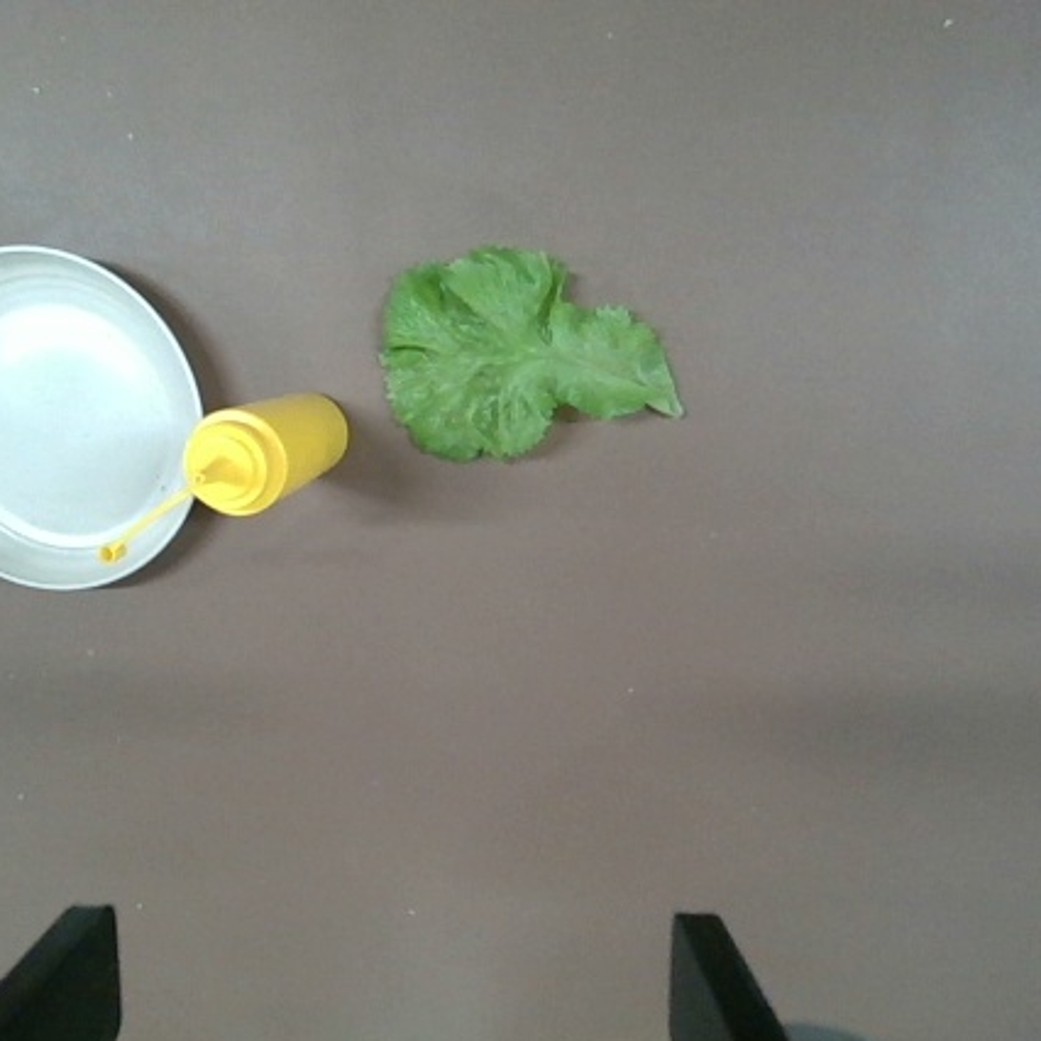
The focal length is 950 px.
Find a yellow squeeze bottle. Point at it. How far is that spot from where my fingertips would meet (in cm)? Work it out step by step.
Where the fingertips would meet: pixel (403, 934), depth: about 16.4 cm
Yellow squeeze bottle: pixel (262, 458), depth: about 41.2 cm
Ahead = object depth - fingertip depth = 41.2 - 16.4 = 24.8 cm
Right of the fingertips: about -7.7 cm
Down from the fingertips: about -11.7 cm
Straight-line distance = sqrt(ahead^2 + right^2 + down^2) = sqrt(24.8^2 + (-7.7)^2 + (-11.7)^2) = 28.5 cm
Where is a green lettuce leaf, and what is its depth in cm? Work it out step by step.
Location: (519, 353)
Edges: (385, 382), (636, 318)
Size in pixels = sqrt((636 - 385)^2 + (382 - 318)^2) = 259 px
Physical size: about 14.4 cm
Distance = focal length * physical size / size in pixels = 950 * 14.4 / 259 = 52.8 cm
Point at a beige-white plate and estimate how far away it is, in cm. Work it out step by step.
Location: (32, 416)
Edges: (13, 582), (62, 253)
Size in pixels = sqrt((62 - 13)^2 + (582 - 253)^2) = 333 px
Physical size: about 19.6 cm
Distance = focal length * physical size / size in pixels = 950 * 19.6 / 333 = 55.9 cm
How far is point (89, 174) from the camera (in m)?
0.531
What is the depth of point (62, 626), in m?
0.606
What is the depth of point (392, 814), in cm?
61.4
